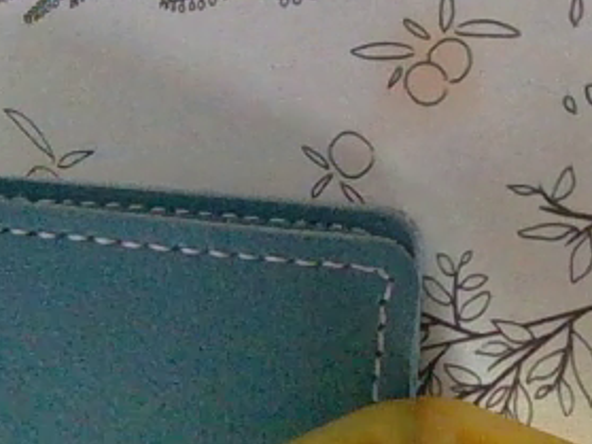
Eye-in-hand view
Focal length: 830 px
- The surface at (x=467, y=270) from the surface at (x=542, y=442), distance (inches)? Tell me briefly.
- Estimated: 0.8 in.
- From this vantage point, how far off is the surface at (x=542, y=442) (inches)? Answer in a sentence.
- I'd estimate 3.1 in.
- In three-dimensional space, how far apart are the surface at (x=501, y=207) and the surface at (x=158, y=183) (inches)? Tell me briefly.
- Around 1.9 in, point to point.
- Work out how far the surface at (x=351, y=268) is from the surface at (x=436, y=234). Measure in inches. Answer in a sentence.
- I'd say 0.4 in.
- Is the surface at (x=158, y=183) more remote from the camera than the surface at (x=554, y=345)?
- Yes.
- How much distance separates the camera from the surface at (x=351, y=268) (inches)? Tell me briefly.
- Approximately 3.5 in.
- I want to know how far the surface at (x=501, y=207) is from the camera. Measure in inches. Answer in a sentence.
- It's roughly 3.5 in from the lens.
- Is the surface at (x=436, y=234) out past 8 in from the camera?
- No.
